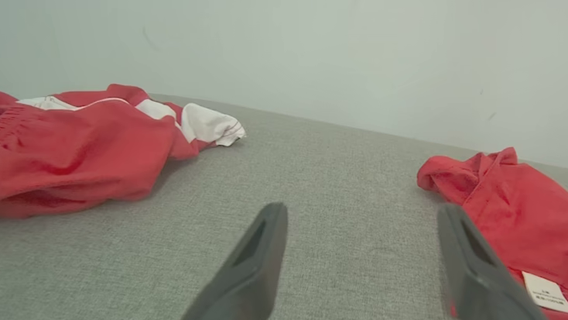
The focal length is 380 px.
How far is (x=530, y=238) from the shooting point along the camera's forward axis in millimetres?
238

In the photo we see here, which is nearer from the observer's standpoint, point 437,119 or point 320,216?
point 320,216

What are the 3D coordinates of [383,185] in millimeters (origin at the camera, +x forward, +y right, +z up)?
(334, 91, -23)

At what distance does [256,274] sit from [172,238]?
19.8 centimetres

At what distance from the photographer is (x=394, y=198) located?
31.5cm

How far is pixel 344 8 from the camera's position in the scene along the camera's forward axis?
0.604m

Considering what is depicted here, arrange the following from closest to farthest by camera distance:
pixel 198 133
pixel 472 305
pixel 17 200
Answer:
pixel 472 305 → pixel 17 200 → pixel 198 133

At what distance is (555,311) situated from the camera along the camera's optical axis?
0.192 m

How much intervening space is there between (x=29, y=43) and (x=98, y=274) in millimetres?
652

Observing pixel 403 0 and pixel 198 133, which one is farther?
pixel 403 0

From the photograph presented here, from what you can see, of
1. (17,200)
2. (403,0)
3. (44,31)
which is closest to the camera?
(17,200)

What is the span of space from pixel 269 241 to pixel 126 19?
688mm

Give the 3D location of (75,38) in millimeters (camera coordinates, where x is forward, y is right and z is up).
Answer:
(714, -346, 202)

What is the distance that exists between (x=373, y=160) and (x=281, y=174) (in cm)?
10.5

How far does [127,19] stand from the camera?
26.88 inches

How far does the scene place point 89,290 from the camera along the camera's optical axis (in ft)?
0.742

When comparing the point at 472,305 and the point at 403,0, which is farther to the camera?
the point at 403,0

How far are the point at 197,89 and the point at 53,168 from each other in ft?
1.505

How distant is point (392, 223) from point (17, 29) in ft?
2.444

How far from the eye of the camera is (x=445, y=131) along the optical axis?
64.7cm

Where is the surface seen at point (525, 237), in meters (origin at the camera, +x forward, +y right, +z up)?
(0.239, 0.172, -0.054)

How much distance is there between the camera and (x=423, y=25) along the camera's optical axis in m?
0.588

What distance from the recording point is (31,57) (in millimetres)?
746
